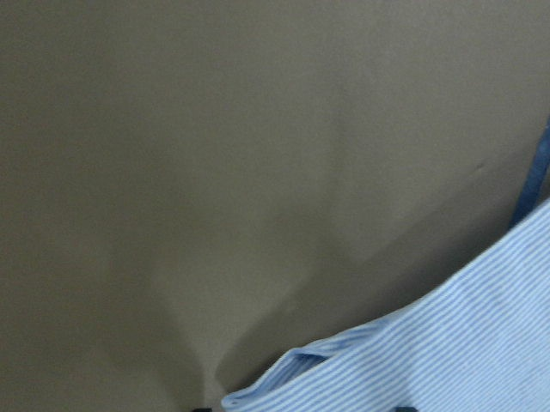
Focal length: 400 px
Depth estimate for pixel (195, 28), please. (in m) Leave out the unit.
0.14

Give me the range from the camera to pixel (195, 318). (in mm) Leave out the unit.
148

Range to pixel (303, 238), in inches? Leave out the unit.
6

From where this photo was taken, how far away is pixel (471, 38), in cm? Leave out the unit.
16

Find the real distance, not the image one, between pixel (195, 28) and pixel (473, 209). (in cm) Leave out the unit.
13

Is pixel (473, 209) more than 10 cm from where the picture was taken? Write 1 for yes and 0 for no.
1

